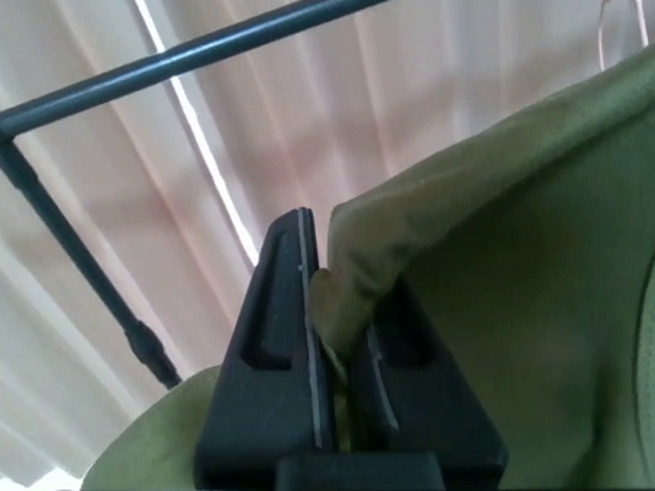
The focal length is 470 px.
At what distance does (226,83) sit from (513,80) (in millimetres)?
425

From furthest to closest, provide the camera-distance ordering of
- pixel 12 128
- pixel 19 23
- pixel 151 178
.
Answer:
pixel 151 178
pixel 19 23
pixel 12 128

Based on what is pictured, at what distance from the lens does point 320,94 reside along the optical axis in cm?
69.8

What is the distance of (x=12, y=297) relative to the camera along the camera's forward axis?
34.25 inches

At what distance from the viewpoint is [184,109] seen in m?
0.662

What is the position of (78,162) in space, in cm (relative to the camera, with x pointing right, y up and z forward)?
(-38.4, 12.8, 70.3)

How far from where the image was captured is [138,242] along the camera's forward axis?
80.4cm

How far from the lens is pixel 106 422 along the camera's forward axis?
114.4cm

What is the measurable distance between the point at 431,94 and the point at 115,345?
77.5cm

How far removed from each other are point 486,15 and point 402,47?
0.119m

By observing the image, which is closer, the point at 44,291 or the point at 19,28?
the point at 19,28

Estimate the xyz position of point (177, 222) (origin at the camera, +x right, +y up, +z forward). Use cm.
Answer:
(-26.2, 4.2, 81.1)

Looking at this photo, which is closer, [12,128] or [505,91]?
[12,128]

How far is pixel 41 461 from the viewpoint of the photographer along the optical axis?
46.79 inches

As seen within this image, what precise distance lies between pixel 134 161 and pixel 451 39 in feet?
1.656

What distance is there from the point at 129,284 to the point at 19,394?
1.522 feet

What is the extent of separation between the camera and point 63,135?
0.675 meters

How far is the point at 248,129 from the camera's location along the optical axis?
71.5 cm

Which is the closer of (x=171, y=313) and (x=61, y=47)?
(x=61, y=47)

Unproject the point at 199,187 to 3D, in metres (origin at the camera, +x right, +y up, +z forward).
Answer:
(-0.207, 0.094, 0.751)

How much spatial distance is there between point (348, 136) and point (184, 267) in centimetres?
38.4

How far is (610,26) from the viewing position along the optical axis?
27.82 inches

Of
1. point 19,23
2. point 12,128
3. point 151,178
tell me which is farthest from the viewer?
point 151,178
